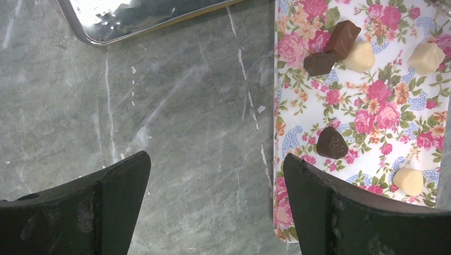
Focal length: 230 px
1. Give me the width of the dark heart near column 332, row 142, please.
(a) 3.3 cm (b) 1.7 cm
a
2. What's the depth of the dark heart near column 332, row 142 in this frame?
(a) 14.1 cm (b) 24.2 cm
b
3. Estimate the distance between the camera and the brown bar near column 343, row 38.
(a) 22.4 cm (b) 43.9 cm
a
